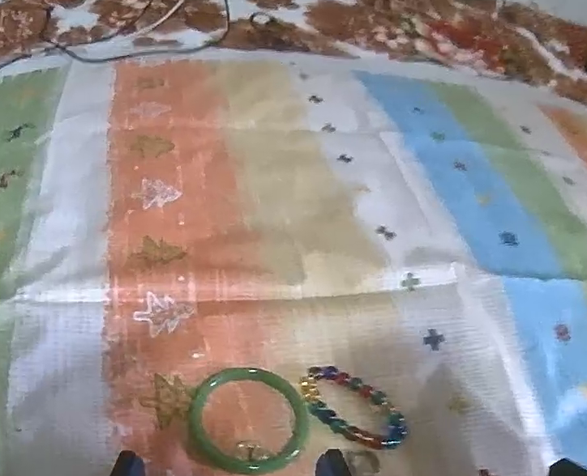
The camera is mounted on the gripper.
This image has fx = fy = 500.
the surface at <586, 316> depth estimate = 0.418 m
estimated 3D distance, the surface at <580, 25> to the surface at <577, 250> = 0.869 m
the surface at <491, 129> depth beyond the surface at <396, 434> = 0.345 m
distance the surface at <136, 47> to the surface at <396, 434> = 0.588 m
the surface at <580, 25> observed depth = 1.017 m
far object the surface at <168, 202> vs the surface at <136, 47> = the surface at <136, 47>
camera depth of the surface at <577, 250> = 0.492 m
